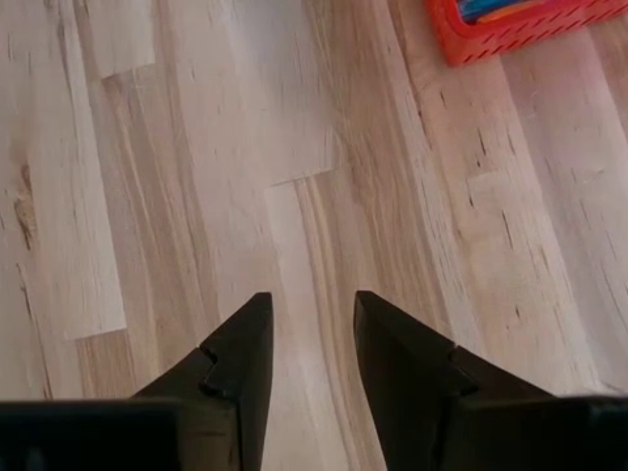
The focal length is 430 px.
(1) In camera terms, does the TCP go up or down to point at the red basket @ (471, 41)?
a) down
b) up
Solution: b
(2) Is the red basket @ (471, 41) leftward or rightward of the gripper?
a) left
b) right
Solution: b
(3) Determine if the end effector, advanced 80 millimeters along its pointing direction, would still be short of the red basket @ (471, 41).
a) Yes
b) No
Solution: a
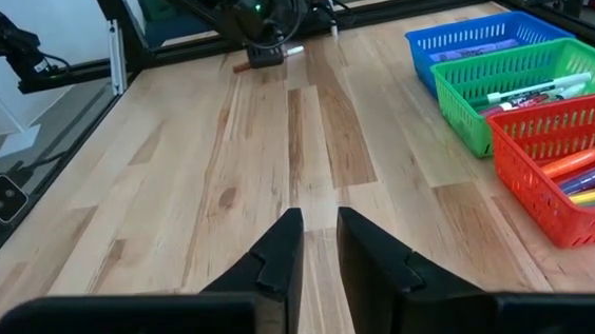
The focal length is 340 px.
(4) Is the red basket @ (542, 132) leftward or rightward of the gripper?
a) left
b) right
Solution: b
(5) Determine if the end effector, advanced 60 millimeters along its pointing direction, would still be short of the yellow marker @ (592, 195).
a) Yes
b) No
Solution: a
